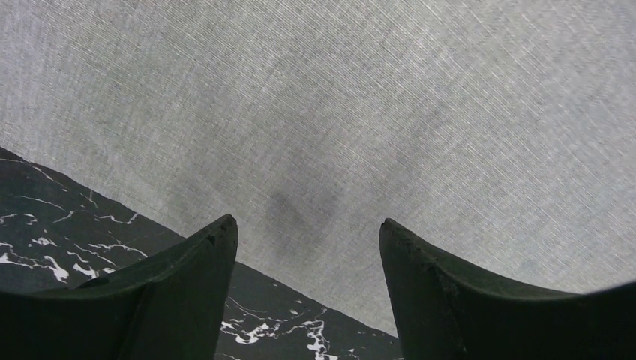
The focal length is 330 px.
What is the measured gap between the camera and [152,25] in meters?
0.149

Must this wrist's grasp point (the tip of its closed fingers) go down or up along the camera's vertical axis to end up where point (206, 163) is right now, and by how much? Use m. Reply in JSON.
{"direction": "up", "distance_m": 0.029}

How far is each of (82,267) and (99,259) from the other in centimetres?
1.5

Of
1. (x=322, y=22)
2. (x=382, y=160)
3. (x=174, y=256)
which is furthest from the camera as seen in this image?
(x=382, y=160)

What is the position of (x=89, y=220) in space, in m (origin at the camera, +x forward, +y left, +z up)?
(0.199, 0.138, -0.023)

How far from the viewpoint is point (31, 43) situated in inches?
5.98

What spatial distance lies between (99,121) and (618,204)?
0.309m

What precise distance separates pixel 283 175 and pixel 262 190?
0.053 feet

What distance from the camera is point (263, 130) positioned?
174mm

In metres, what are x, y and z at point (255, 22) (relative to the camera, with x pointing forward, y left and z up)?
(0.150, 0.026, 0.075)

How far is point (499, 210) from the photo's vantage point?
0.201 meters

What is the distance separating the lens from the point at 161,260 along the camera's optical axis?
91mm

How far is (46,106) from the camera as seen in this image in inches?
6.52

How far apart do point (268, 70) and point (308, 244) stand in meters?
0.109

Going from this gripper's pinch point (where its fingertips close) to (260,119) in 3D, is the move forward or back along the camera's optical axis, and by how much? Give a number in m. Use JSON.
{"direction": "forward", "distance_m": 0.022}

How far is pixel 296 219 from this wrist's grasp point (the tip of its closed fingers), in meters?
0.052

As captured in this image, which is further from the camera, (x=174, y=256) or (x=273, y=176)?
(x=273, y=176)

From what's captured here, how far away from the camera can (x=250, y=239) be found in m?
0.208

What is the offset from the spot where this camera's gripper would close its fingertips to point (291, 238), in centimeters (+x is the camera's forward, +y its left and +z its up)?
(5.8, 1.1, -1.7)

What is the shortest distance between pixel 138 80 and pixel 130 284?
0.412 feet

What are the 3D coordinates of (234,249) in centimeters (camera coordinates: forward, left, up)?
(14.4, 3.4, -2.9)

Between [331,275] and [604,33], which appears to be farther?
[331,275]

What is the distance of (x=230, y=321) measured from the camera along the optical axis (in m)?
0.243

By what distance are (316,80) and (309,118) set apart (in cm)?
2.0

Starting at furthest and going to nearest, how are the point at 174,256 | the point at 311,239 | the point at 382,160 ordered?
1. the point at 311,239
2. the point at 382,160
3. the point at 174,256

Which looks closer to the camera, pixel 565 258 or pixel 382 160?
pixel 382 160

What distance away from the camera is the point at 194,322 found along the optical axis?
0.095m
